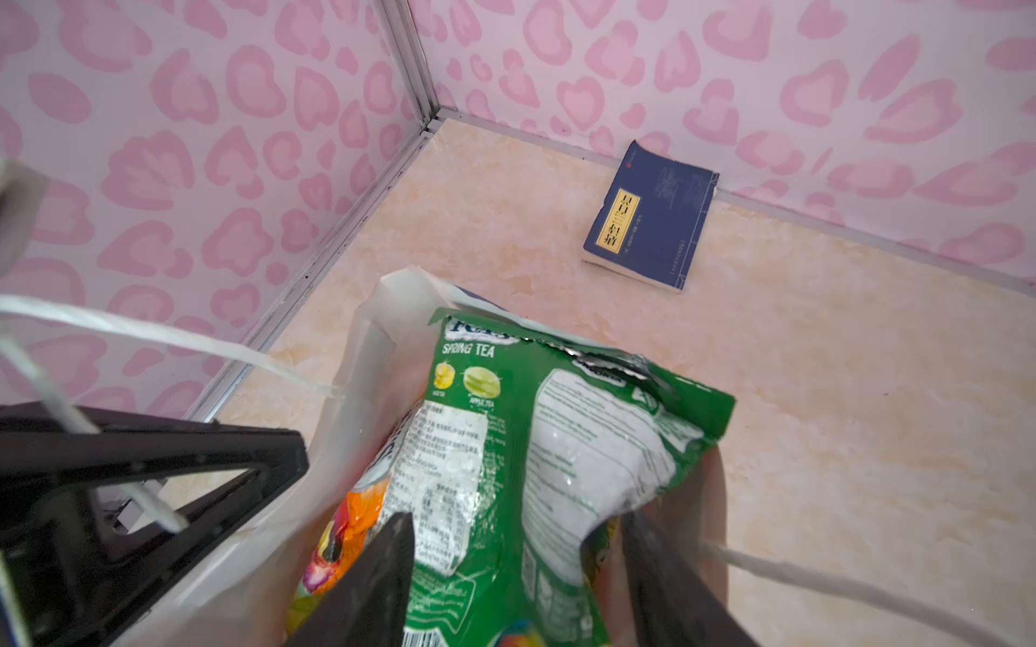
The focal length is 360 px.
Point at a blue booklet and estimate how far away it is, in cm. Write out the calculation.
Pixel: (645, 230)
Opposite edges: (604, 199), (700, 233)
Apparent size = sqrt((700 - 604)^2 + (233 - 199)^2) = 102 px
True size ≈ 12.7 cm
Distance from the camera = focal length * true size / apparent size = 360 * 12.7 / 102 = 44.8 cm
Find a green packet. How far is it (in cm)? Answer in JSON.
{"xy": [556, 429], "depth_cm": 13.2}
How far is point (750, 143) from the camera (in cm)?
44.8
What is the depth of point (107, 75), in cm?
33.5
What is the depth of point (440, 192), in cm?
55.6
